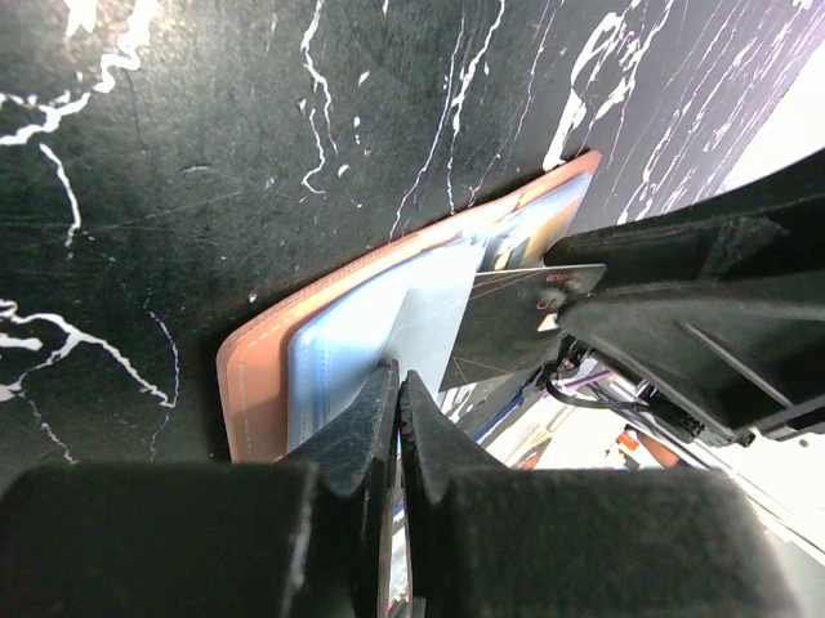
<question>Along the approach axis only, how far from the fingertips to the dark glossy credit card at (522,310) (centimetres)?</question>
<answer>2.7 cm.</answer>
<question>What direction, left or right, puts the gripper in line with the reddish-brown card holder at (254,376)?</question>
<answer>Left.</answer>
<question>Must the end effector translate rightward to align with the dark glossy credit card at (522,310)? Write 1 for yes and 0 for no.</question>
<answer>1</answer>
